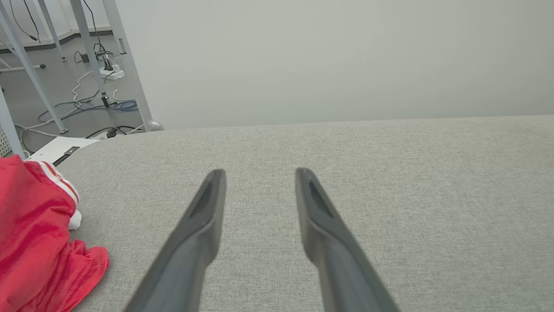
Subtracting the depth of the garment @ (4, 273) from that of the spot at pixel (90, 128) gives 1023 millimetres.
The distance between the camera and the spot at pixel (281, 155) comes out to 380 millimetres.
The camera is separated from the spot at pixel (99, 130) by 1111 millimetres.
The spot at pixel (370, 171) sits 345 millimetres from the camera.
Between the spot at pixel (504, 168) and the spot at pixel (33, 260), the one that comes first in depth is the spot at pixel (33, 260).
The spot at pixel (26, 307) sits 182 millimetres from the camera.
